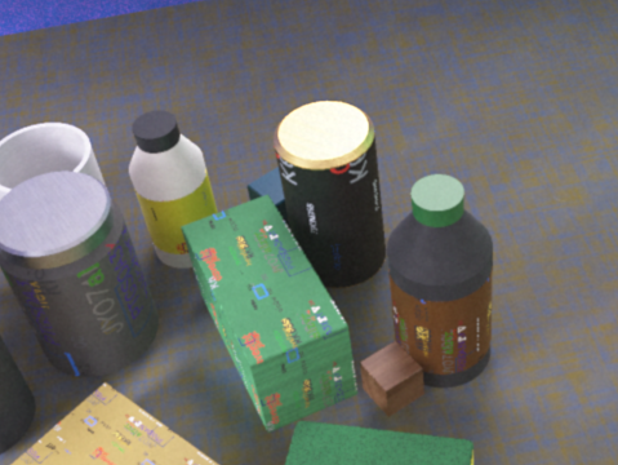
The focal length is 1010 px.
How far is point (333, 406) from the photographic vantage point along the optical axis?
0.652m

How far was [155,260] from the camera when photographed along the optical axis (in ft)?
2.511

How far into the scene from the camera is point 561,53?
2.906ft

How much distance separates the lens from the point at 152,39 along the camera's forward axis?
3.192ft

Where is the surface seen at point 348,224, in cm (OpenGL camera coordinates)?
(2.7, 0.6, -67.4)

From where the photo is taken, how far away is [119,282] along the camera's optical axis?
2.123ft

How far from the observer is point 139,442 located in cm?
61.4

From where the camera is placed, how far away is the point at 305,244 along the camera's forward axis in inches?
27.45

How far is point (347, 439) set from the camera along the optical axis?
0.590m

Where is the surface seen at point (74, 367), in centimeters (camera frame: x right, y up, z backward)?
(-15.6, -9.0, -68.1)

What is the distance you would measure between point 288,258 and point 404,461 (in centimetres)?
15.3

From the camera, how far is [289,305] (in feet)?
2.040

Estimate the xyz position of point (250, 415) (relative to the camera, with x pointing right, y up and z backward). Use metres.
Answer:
(-0.038, -0.118, -0.655)
